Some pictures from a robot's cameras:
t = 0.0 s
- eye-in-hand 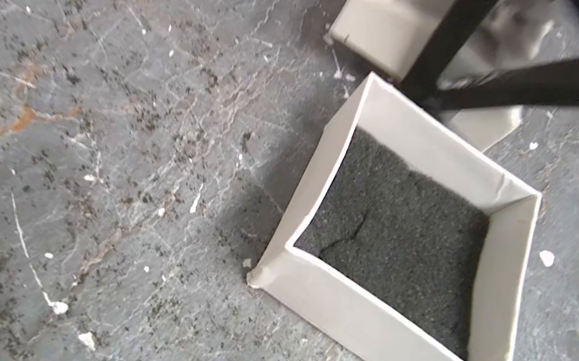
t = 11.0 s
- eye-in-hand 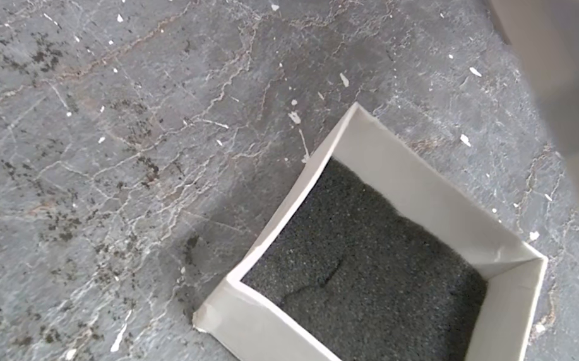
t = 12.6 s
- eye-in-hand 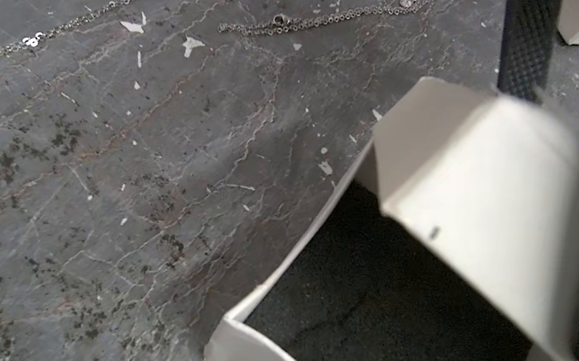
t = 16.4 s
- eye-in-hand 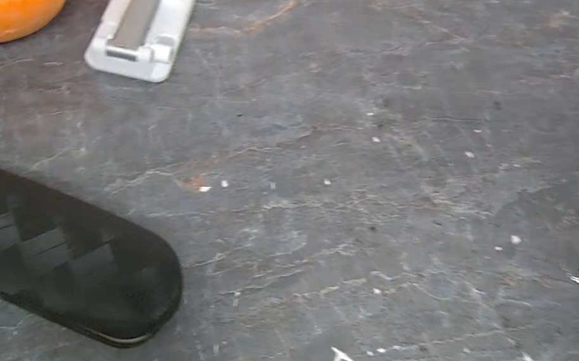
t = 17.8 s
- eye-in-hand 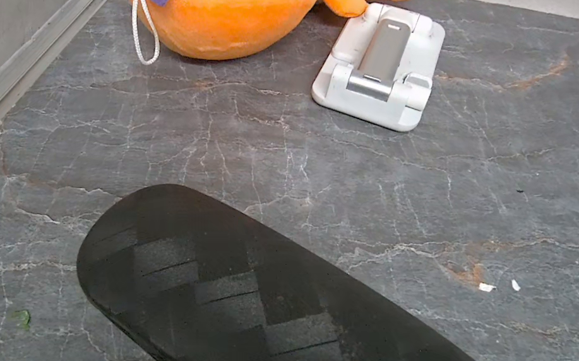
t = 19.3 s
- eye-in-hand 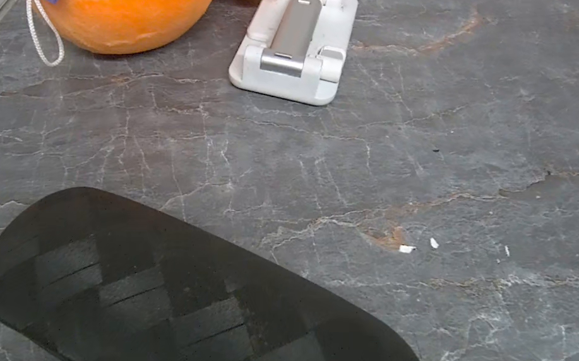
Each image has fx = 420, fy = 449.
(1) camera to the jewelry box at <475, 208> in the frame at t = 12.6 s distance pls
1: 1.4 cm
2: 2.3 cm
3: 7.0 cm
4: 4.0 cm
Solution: 3
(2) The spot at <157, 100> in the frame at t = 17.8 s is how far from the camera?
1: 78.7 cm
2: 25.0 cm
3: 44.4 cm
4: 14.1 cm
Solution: 2
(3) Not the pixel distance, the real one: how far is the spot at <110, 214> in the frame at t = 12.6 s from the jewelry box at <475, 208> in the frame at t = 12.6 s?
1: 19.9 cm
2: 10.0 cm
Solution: 2
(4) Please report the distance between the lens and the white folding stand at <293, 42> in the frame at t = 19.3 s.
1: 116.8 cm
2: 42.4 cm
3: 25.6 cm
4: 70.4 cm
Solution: 3
